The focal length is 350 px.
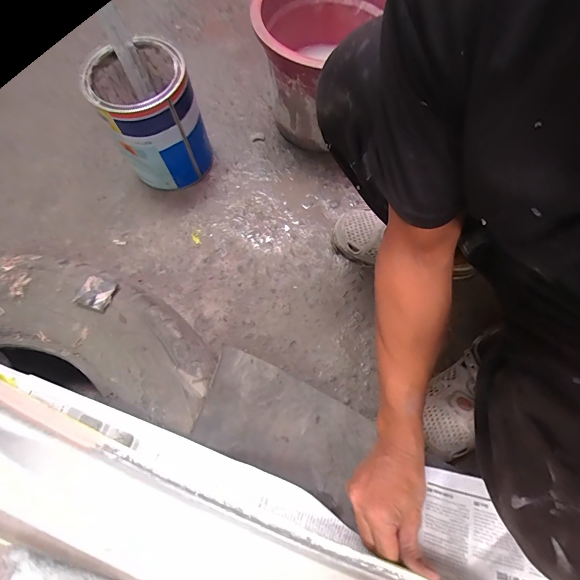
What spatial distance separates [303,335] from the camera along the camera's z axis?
62.1cm

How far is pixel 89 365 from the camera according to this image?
1.519 feet

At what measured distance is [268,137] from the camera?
768 millimetres

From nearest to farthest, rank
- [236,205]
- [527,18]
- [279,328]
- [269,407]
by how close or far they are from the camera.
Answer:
1. [527,18]
2. [269,407]
3. [279,328]
4. [236,205]

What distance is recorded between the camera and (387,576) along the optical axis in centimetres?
33.5

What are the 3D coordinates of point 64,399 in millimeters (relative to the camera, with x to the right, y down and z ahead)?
(-265, 130, 413)

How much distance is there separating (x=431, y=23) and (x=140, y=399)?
0.446 metres

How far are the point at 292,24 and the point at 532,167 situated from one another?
0.634 metres

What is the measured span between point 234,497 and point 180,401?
4.84 inches

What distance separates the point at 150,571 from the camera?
313mm

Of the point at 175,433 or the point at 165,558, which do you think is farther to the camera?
the point at 175,433

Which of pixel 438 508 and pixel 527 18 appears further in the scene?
pixel 438 508

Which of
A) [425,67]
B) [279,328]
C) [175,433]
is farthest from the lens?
[279,328]

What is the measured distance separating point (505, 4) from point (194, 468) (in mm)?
445

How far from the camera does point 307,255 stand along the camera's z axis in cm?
67.7

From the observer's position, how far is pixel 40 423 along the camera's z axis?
1.247ft

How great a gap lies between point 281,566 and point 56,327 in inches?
15.64

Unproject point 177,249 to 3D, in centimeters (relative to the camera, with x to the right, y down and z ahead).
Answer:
(-22.2, -8.0, 68.7)

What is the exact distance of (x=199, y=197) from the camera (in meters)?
0.722

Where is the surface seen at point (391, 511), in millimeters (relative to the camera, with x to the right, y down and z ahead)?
(100, 219, 345)

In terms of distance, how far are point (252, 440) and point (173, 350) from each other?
14.7 centimetres

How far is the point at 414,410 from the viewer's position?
14.78 inches

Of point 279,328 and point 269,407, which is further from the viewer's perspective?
point 279,328
